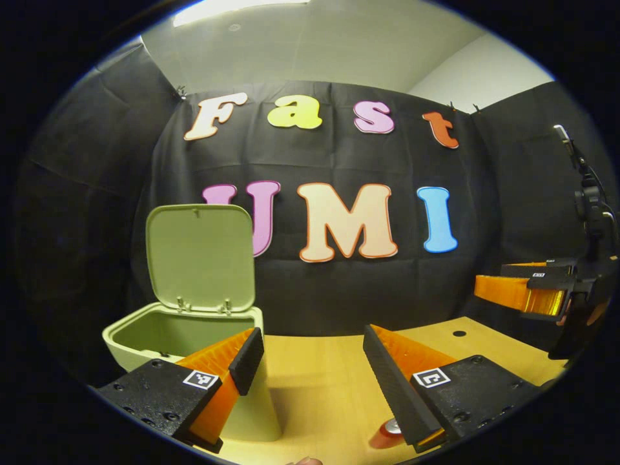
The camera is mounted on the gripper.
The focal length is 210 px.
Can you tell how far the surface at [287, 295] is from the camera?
69.0 cm
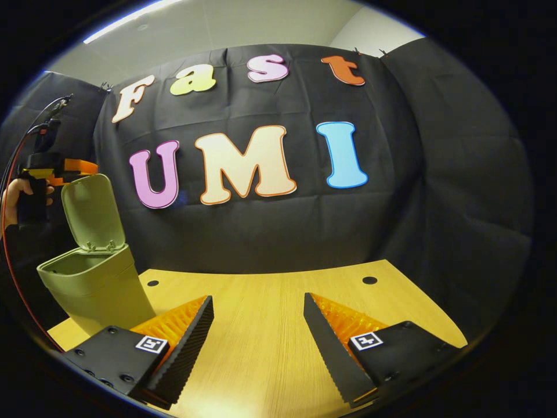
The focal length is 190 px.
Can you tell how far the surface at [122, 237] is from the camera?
30.2 cm
